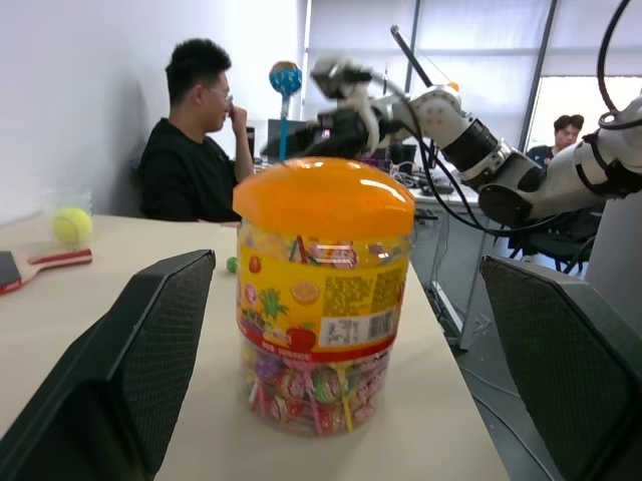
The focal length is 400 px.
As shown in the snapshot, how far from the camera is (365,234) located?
23.1cm

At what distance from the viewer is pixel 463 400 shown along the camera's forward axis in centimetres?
33.1

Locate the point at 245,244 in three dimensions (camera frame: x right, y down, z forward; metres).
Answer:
(-0.051, 0.002, 0.265)

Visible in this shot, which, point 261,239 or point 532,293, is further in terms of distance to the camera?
point 261,239

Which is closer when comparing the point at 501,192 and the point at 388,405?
the point at 388,405

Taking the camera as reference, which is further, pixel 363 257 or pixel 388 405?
pixel 388 405

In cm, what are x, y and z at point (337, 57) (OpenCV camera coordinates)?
(1.6, -18.5, 39.9)

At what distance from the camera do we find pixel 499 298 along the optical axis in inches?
3.67

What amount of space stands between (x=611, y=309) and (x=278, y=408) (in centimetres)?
25.4

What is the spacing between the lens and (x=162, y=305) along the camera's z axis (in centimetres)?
7.0

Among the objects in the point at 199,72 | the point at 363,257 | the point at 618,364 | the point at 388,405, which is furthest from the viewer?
the point at 199,72

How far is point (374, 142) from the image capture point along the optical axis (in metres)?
0.406

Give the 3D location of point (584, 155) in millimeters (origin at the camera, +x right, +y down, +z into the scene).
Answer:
(257, -83, 384)

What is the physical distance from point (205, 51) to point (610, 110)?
946 millimetres

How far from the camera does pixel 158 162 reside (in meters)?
0.997

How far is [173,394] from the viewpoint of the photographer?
7.4cm

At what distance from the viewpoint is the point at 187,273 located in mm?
82

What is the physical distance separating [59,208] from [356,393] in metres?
0.561

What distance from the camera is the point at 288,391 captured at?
275 mm

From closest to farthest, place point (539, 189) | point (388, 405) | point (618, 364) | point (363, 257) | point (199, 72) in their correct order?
1. point (618, 364)
2. point (363, 257)
3. point (388, 405)
4. point (539, 189)
5. point (199, 72)

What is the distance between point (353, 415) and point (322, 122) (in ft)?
0.909

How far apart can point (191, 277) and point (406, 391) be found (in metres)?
0.297

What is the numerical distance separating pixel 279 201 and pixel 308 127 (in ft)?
0.661
